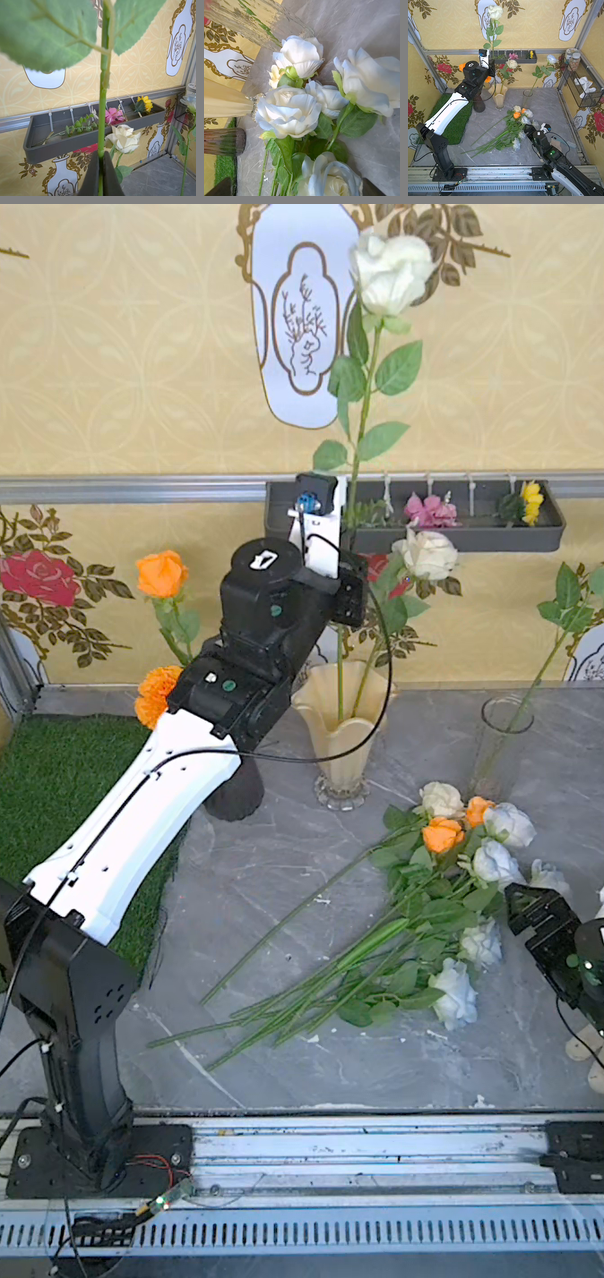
1. fingers -> the pale-blue-tinted rose at (x=331, y=190): lateral, vertical, depth? In mm, please. Just the number. Positive means right and down and forward.
+39, +45, +26
